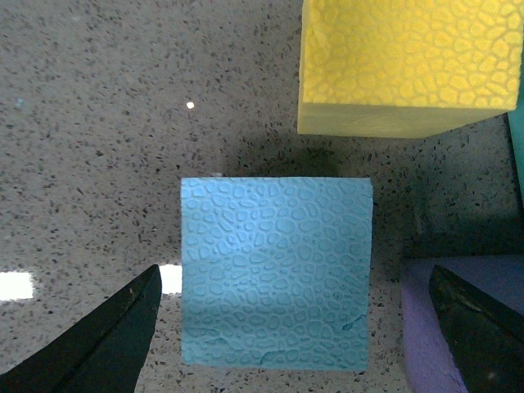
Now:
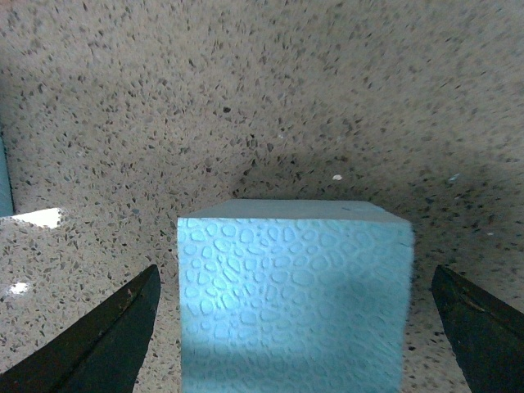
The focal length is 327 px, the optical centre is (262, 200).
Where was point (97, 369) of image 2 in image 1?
on the gripper
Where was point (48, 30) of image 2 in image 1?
out of view
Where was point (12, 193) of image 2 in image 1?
out of view
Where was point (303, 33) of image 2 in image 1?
out of view
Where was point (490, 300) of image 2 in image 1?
on the gripper
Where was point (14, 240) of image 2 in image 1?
out of view
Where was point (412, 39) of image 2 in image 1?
out of view
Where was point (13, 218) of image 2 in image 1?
out of view
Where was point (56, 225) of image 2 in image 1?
out of view
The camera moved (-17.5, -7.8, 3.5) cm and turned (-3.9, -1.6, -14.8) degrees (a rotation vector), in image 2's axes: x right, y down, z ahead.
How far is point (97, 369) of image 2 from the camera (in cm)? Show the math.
Same point in image 1: it moves with the camera, so can't triangulate
Estimated depth ≈ 6.8 cm
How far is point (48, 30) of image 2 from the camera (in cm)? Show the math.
Same point in image 1: out of view, so can't triangulate
Estimated depth ≈ 13.6 cm
